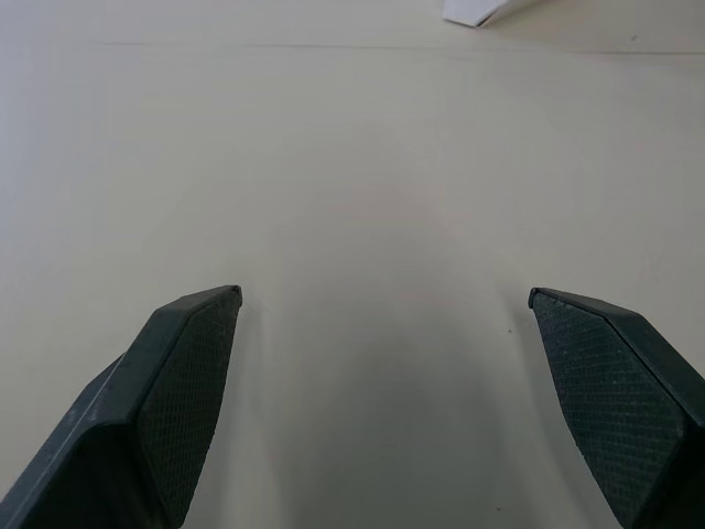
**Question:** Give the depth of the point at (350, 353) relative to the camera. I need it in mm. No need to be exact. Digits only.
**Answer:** 109

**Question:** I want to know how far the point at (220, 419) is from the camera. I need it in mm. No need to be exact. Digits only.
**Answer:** 97

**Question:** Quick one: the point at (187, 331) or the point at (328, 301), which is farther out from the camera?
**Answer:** point at (328, 301)

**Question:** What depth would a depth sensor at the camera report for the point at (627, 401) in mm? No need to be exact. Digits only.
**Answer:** 67

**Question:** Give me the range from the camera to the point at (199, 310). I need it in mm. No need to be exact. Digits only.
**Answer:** 78

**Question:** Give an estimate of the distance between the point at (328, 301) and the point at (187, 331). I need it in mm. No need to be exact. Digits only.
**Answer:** 50

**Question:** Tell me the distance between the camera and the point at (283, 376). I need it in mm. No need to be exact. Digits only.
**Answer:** 104

